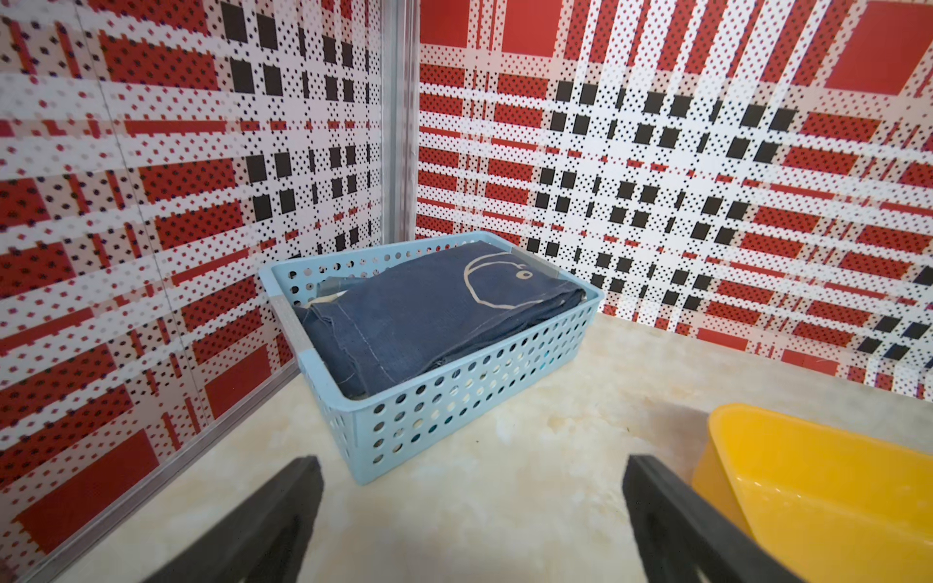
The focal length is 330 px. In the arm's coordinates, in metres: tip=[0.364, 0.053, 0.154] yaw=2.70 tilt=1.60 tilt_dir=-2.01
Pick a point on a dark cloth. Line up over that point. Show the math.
Dark cloth: at (458, 298)
Where the gripper would land: below the image
Offset right in the image: about -0.005 m
Offset up in the image: about 0.218 m
Image right, in the arm's axes = (cos(yaw), sin(yaw)) = (cos(2.70), sin(2.70)) = (-0.904, 0.427)
Image up, in the arm's axes = (-sin(yaw), cos(yaw)) = (-0.427, -0.904)
Move = offset right * image right + offset up * image up = -0.005 * (-0.904, 0.427) + 0.218 * (-0.427, -0.904) = (-0.089, -0.199) m
Target = tip + move = (0.364, 0.053) + (-0.089, -0.199) = (0.275, -0.146) m
Length of the move = sqrt((-0.089)^2 + (-0.199)^2) = 0.218 m
Already lined up (within 0.02 m)? 0.218 >= 0.02, so no
